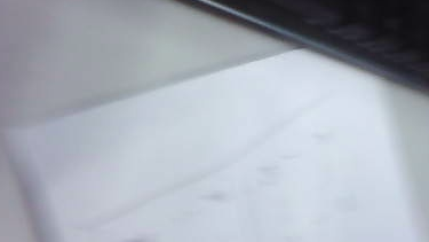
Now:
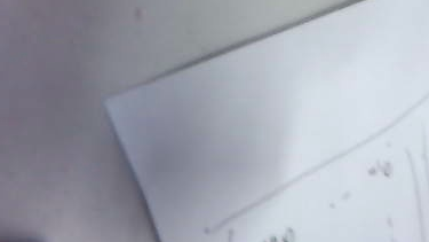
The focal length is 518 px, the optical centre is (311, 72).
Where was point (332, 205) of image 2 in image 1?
[178, 220]
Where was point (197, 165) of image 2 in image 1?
[75, 179]
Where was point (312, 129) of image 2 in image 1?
[163, 161]
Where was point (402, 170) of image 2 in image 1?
[232, 198]
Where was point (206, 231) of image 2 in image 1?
[80, 228]
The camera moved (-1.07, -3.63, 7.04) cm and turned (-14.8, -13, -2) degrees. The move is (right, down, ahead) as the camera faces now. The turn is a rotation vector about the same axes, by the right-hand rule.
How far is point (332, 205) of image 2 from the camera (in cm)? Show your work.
Match in image 1: (178, 220)
Lens distortion: small
Corrected for the turn = (178, 220) rotated by (14.8, 13, 2) degrees = (299, 77)
Shift in y = 77 - 205 = -128 px
Pixels from centre = 77 - 72 = 5 px
Depth = (focal length * move down - pixels from centre * move ahead) / shift = (518 * (-3.63) - 5 * 7.04) / (-128) = (-1880.34 - 35.2) / (-128) = -1915.54 / (-128) = 15.0 cm
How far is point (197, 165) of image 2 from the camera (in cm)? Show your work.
Match in image 1: (75, 179)
Lens distortion: small
Corrected for the turn = (75, 179) rotated by (14.8, 13, 2) degrees = (208, 35)
Shift in y = 35 - 165 = -130 px
Pixels from centre = 35 - 72 = -37 px
Depth = (focal length * move down - pixels from centre * move ahead) / shift = (518 * (-3.63) - (-37) * 7.04) / (-130) = (-1880.34 - (-260.48)) / (-130) = -1619.86 / (-130) = 12.5 cm
